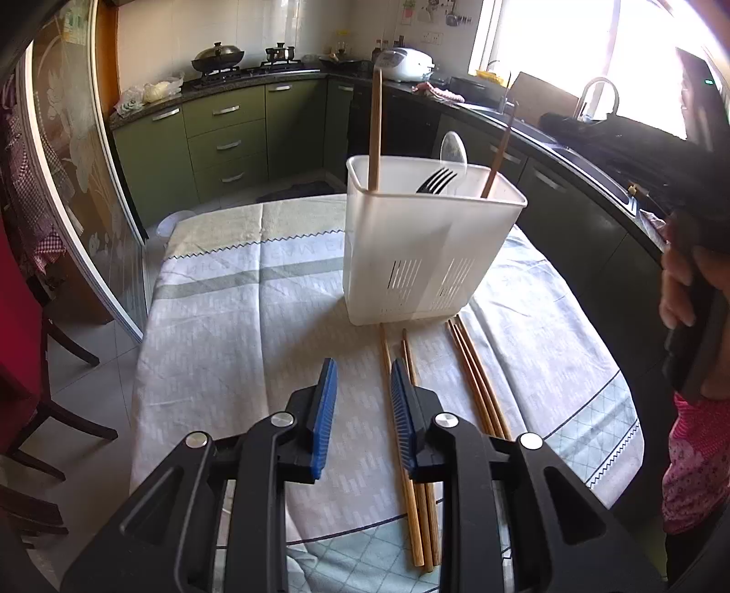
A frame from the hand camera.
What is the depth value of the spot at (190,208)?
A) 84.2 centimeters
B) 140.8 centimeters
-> B
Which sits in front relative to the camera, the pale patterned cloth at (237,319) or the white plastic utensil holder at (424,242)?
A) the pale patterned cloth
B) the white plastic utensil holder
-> B
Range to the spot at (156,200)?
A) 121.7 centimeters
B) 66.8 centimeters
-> A
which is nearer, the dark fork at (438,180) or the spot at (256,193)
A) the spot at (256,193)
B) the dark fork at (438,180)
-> B
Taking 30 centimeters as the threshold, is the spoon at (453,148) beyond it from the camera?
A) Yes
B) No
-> B
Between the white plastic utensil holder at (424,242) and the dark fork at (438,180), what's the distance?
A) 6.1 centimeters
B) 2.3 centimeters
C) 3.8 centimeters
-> A
